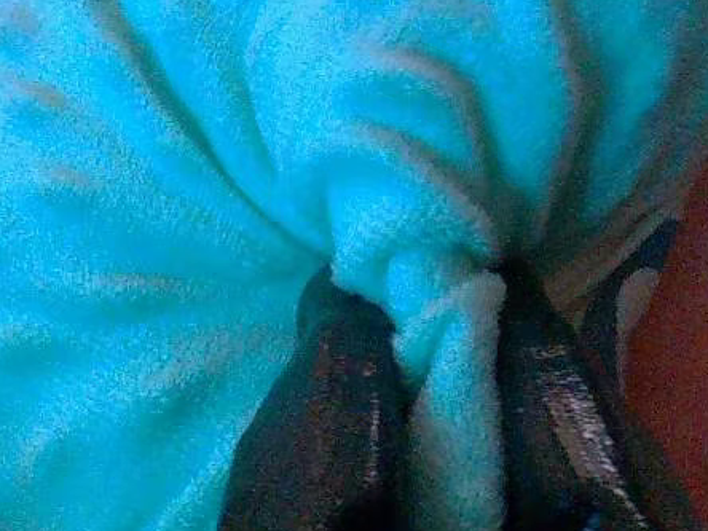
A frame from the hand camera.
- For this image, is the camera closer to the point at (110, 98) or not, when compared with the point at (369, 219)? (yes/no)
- no
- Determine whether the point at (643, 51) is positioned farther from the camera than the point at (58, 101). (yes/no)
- no
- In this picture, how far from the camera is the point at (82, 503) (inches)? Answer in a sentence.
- In camera coordinates, the point at (82, 503) has a depth of 4.1 in.
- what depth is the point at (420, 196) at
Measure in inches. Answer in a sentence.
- In camera coordinates, the point at (420, 196) has a depth of 2.9 in.
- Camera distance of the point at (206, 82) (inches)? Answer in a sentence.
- From the lens, the point at (206, 82) is about 4.1 in away.
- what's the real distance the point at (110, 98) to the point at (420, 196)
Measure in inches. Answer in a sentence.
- The distance from the point at (110, 98) to the point at (420, 196) is 2.5 in.
